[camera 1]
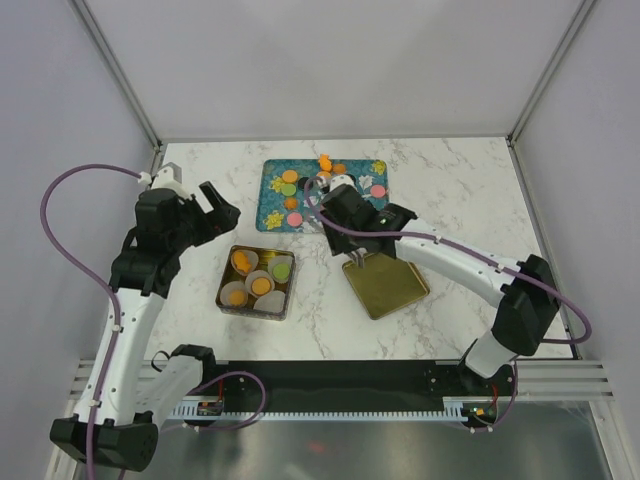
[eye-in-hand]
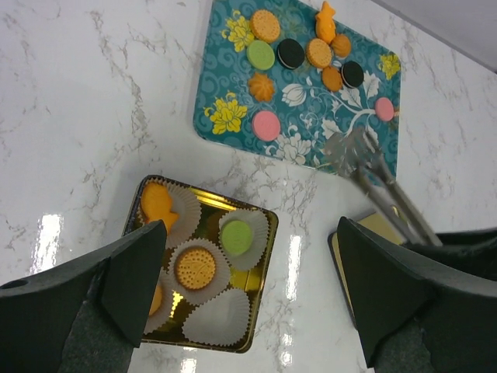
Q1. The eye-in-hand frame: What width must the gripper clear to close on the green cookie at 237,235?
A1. 4.4 centimeters

